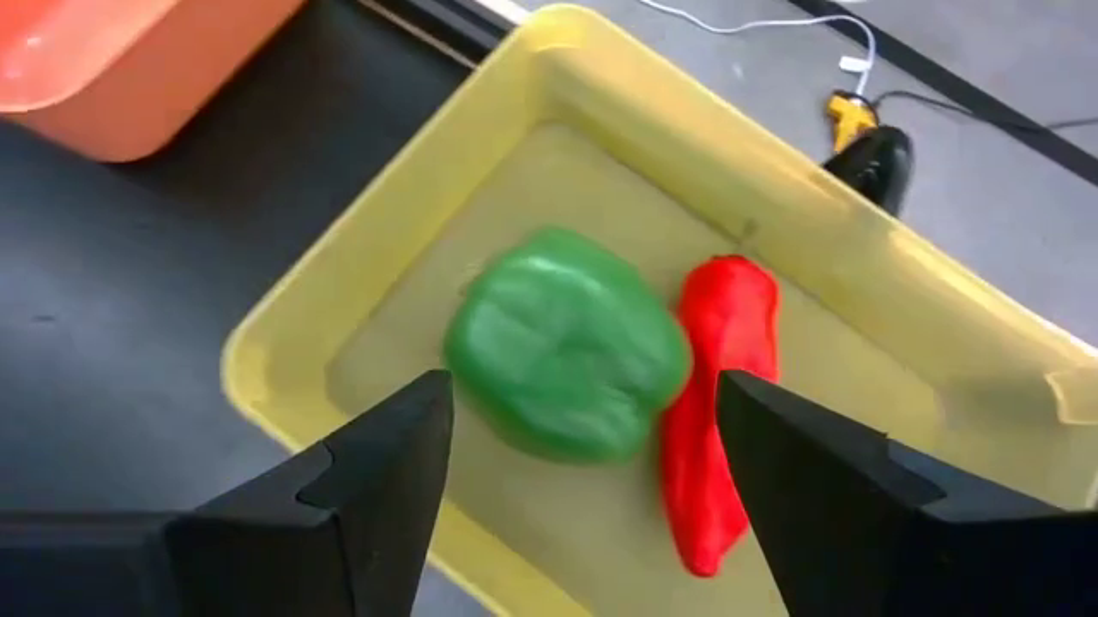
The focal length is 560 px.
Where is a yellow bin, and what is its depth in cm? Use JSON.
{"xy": [580, 139], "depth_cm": 26.8}
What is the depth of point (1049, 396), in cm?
21.0
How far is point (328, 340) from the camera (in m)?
0.222
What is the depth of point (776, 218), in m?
0.235
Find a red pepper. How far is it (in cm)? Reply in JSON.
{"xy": [729, 290], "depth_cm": 22.3}
